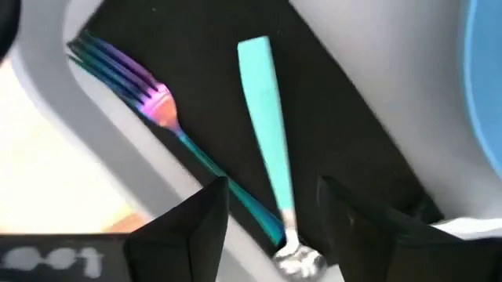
Tell me the distance from the viewpoint to the teal handle at x=260, y=87. (Unit: inches) Round it.
Answer: Approx. 6 inches
Okay, and how long is the teal handle at x=260, y=87? (Unit: inches) Round it.
Answer: Approx. 4 inches
Give me the depth of the fork at x=145, y=94. (Unit: inches) Round it.
Answer: Approx. 6 inches
